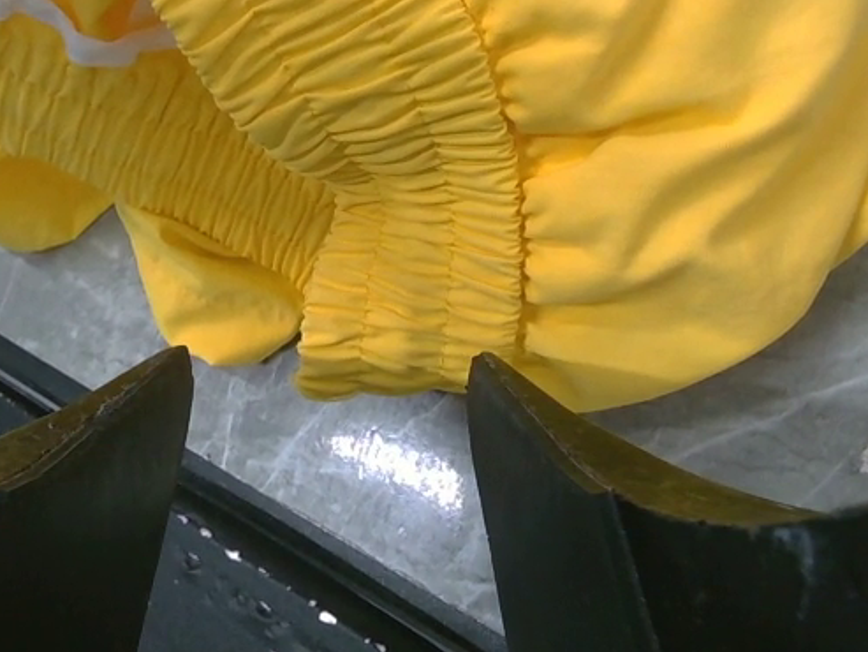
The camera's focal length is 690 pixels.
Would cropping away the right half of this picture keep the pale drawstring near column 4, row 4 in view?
yes

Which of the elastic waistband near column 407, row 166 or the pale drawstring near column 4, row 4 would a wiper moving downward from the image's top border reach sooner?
the pale drawstring

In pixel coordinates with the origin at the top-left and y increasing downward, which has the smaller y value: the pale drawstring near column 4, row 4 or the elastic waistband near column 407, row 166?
the pale drawstring

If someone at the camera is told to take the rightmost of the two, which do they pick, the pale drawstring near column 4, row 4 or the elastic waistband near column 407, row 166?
the elastic waistband

